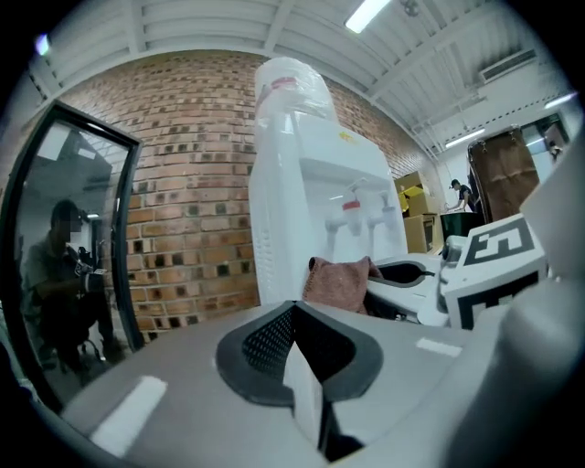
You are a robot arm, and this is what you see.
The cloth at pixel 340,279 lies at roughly 14.1 cm from the camera.
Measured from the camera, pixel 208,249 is 47.0 cm away.
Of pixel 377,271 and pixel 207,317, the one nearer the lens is pixel 377,271.
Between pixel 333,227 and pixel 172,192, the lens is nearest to pixel 333,227.
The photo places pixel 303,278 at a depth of 14.9 cm.
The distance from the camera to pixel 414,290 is 9.5 cm.
